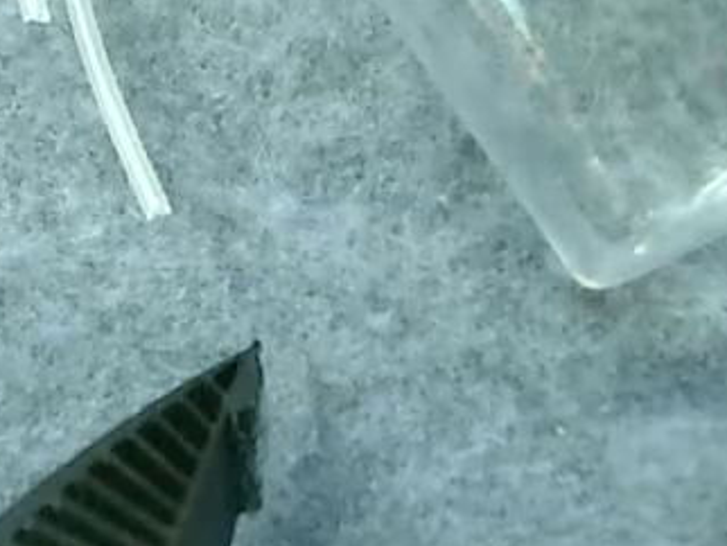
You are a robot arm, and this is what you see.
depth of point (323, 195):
136 mm
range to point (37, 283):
137 mm
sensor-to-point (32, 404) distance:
137 mm
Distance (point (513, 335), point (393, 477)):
24 mm
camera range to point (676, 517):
133 mm
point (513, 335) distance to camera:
135 mm
